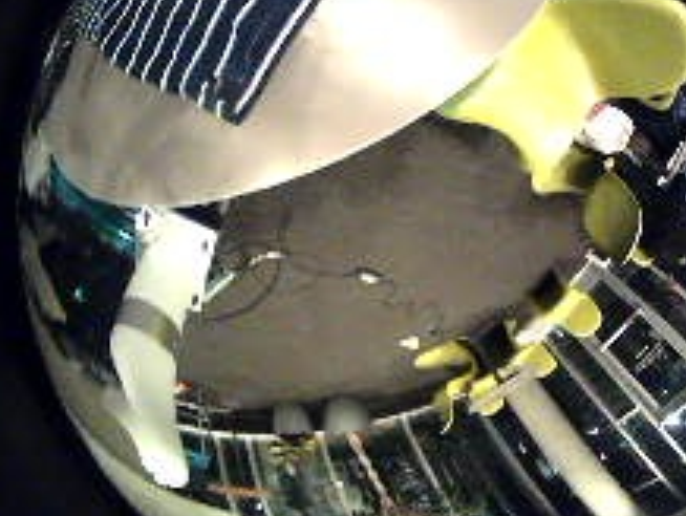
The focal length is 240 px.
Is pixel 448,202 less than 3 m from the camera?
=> Yes.
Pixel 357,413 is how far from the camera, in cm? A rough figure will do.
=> 257 cm.
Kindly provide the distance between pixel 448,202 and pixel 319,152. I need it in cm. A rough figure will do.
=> 112 cm.
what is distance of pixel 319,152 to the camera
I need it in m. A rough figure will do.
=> 0.24 m.
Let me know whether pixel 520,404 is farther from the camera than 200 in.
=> No.
